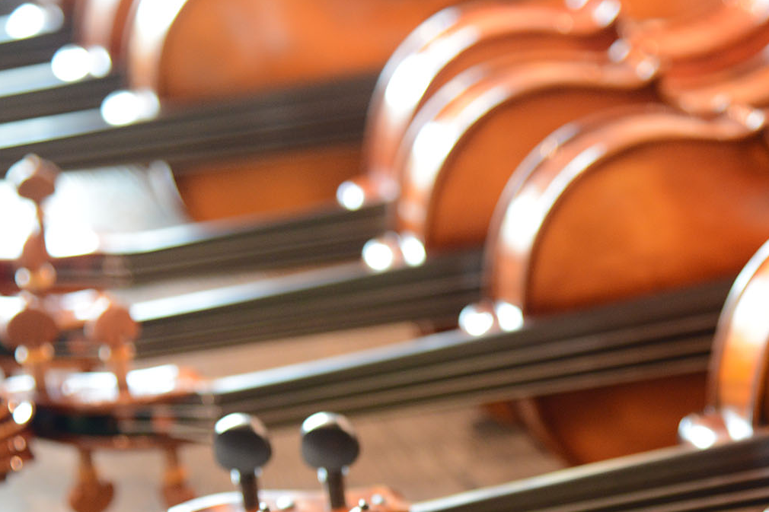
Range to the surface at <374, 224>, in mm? Estimated at 1116 millimeters.
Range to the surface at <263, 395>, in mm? Estimated at 926 millimeters.
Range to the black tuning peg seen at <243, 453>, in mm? Estimated at 775 millimeters.
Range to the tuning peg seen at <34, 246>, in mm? Estimated at 979 millimeters.
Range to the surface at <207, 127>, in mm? Estimated at 1208 millimeters.
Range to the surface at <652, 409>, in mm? Estimated at 1002 millimeters.
